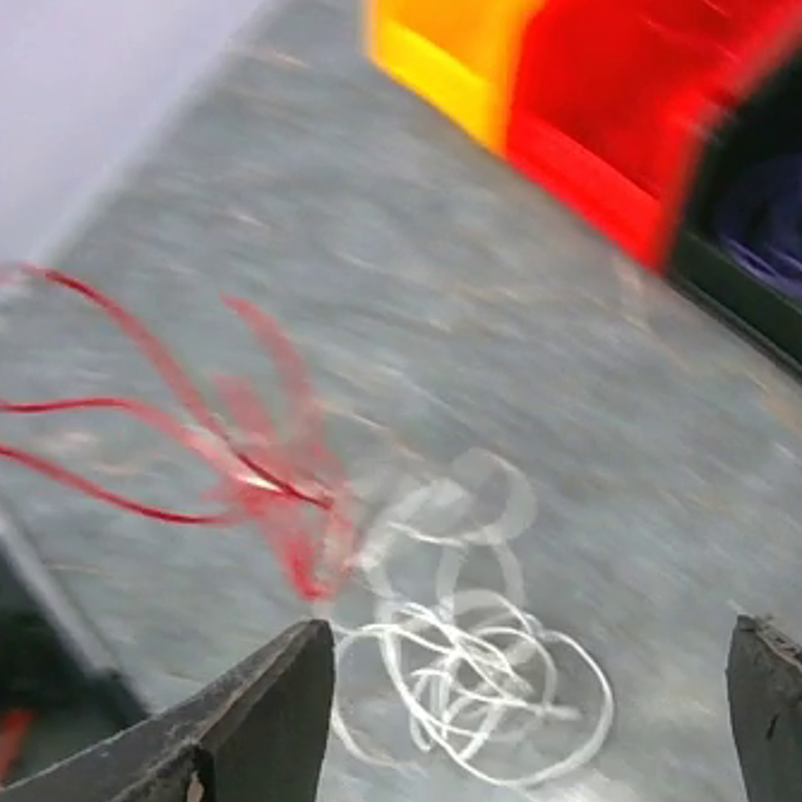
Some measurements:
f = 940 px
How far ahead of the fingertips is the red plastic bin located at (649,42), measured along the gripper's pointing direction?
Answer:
15.9 inches
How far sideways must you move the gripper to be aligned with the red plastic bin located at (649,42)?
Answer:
2.4 inches right
